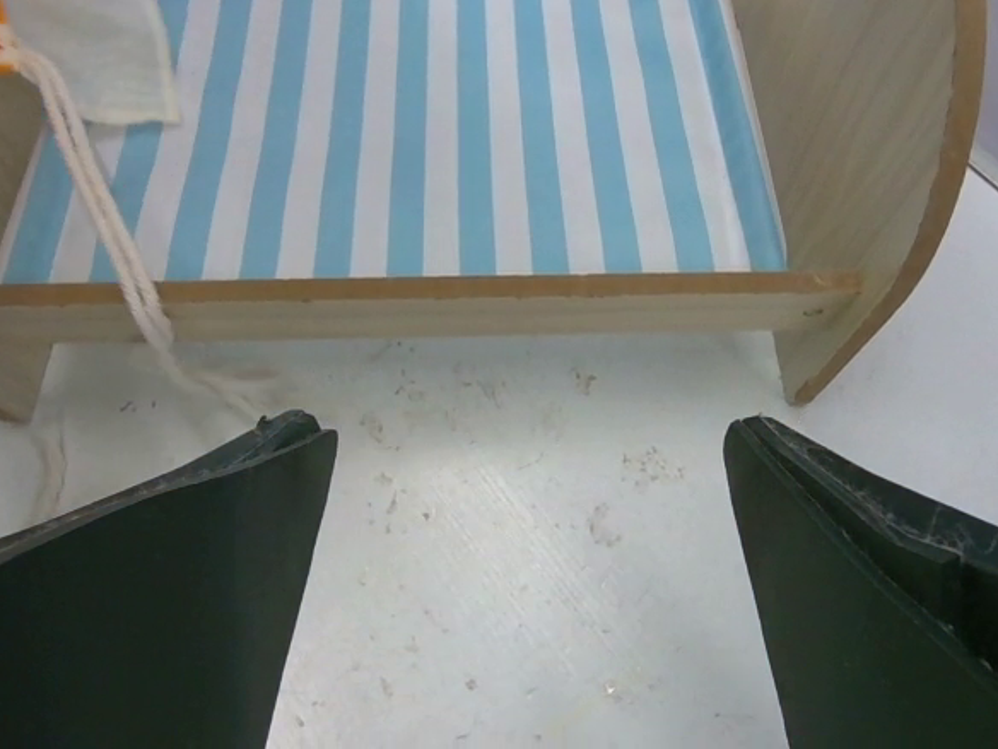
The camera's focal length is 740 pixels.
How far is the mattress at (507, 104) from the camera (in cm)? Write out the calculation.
Physical size: about 35.2 cm
Edge pixels: (180, 104), (751, 104)
Size in the image = 751 - 180 = 571 px
Distance from the camera = focal length * physical size / size in the image = 740 * 35.2 / 571 = 45.6 cm
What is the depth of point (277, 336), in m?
0.401
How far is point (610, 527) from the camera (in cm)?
43.3
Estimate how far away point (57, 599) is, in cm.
6.6
